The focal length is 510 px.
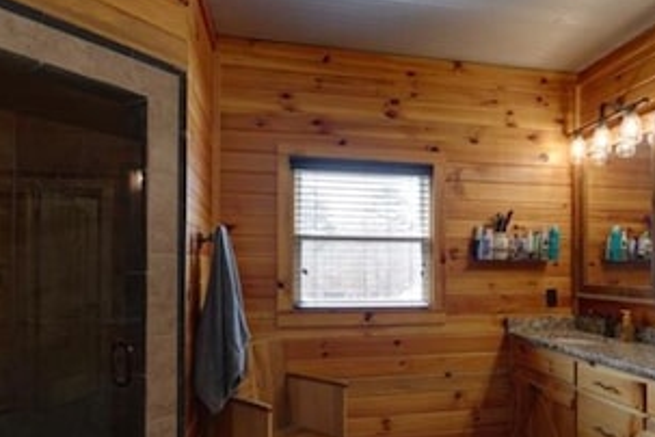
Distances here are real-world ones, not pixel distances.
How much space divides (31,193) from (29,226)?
182mm

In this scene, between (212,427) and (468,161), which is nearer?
(212,427)

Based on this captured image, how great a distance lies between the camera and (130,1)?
2.11 metres

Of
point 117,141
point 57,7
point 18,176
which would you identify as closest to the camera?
point 57,7

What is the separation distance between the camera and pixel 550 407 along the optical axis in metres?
2.80

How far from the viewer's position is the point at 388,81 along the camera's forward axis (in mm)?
3412

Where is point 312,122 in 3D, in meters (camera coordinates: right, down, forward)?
(-0.07, -0.59, 3.32)

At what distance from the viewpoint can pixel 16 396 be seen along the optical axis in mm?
3006

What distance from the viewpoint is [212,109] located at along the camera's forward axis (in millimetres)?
3184

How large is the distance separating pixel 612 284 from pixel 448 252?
107 cm

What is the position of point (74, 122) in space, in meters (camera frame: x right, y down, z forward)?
(-1.20, -0.44, 2.65)

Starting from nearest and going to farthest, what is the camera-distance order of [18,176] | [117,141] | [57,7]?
[57,7] < [117,141] < [18,176]

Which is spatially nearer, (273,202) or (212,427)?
(212,427)

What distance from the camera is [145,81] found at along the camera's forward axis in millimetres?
2124

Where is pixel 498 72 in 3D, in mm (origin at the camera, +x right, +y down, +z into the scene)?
(1206, -991, 3523)

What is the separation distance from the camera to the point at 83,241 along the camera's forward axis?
8.91ft

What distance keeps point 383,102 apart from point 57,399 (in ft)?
8.55

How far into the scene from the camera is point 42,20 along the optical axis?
1.82 metres

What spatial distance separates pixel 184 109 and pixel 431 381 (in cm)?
224

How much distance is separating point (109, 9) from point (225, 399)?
1654 millimetres

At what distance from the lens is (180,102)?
224 centimetres

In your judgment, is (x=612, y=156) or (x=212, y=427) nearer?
(x=212, y=427)

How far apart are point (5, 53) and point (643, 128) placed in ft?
10.2
